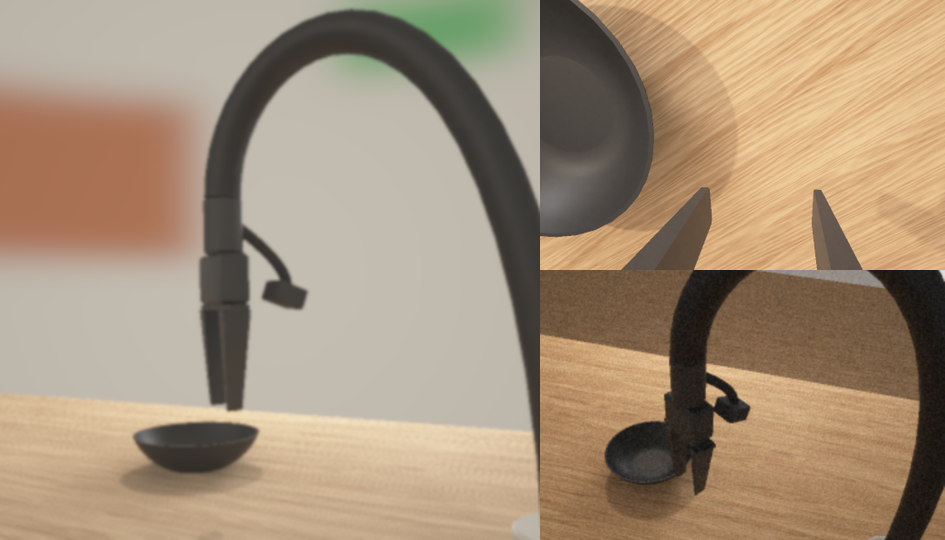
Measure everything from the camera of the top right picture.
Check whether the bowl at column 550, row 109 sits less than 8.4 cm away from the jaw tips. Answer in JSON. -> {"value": false}
